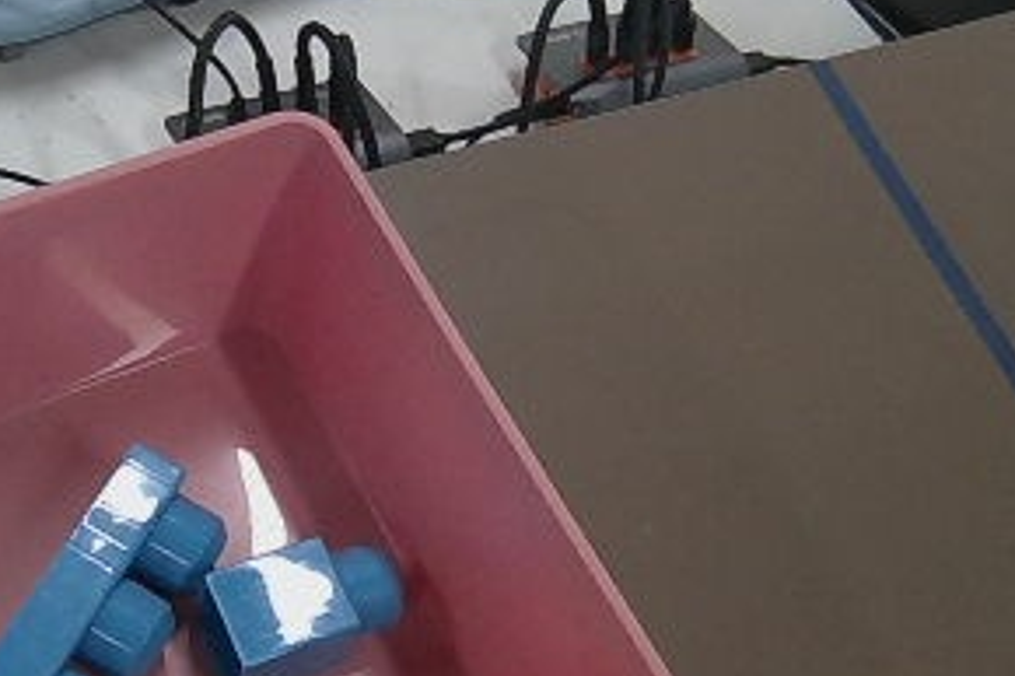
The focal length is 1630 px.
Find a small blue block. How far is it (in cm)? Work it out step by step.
Location: (281, 614)
Edges: (208, 644), (398, 581)
Apparent size = √((398 − 208)² + (644 − 581)²) = 200 px
Physical size ≈ 5.9 cm
Depth = focal length × physical size ÷ apparent size = 1630 × 5.9 ÷ 200 = 48.1 cm
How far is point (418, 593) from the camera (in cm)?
51.3
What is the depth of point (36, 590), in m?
0.465
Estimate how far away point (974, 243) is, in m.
0.630
